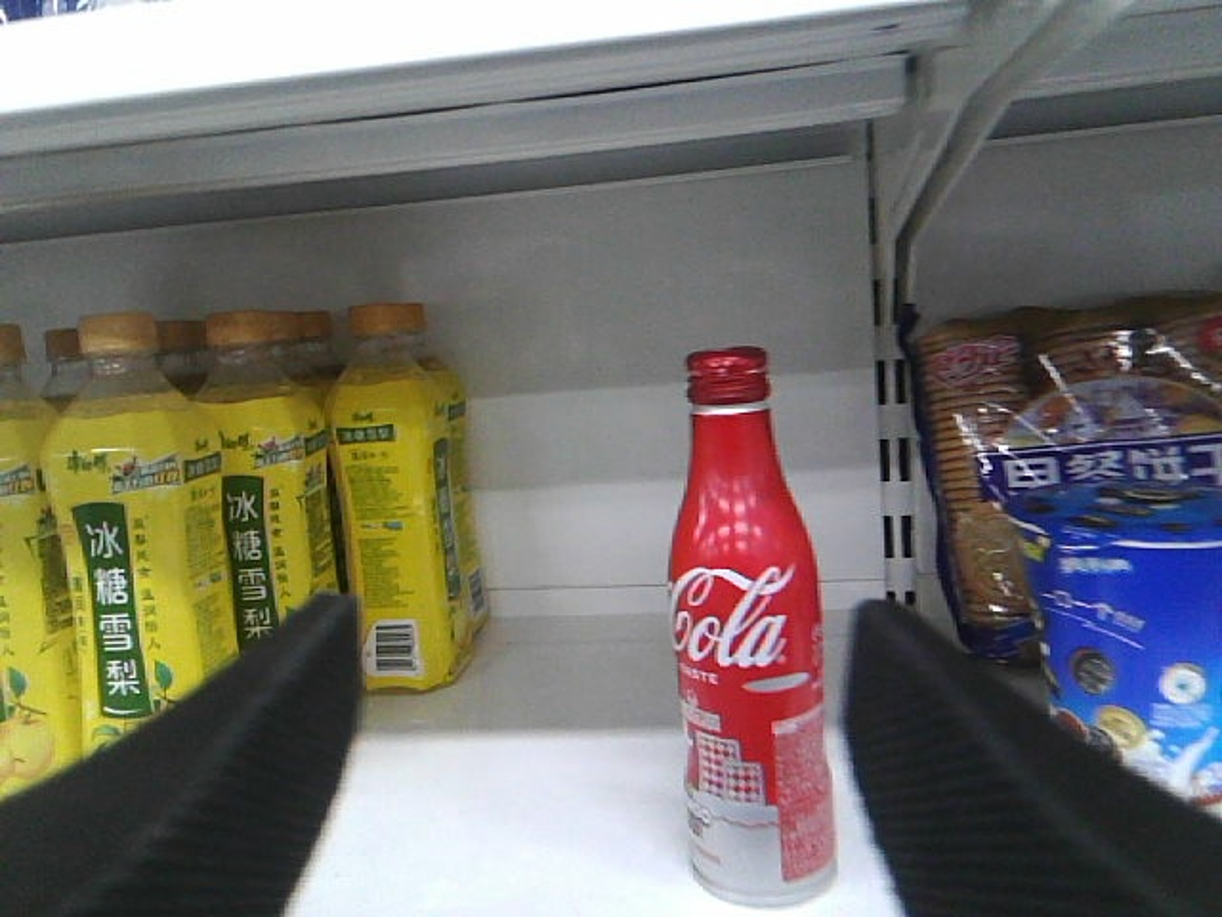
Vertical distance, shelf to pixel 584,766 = 0.00 m
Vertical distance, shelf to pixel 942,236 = 0.22 m
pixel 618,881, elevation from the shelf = 0.00 m
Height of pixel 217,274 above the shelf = 0.24 m
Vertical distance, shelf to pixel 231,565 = 0.10 m
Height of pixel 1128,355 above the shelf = 0.15 m
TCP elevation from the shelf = 0.17 m
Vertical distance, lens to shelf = 0.22 m
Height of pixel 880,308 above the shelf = 0.19 m
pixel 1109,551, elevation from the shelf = 0.10 m
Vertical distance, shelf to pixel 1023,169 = 0.26 m
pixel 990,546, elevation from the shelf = 0.06 m
